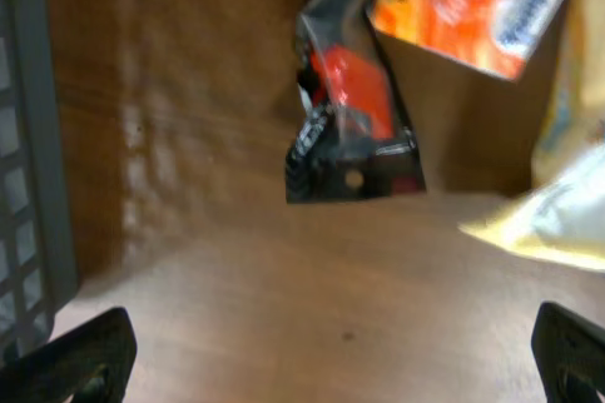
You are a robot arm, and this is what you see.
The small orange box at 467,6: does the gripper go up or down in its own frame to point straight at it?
Up.
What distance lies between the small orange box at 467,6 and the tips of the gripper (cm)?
15.6 centimeters.
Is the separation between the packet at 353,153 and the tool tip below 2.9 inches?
No.
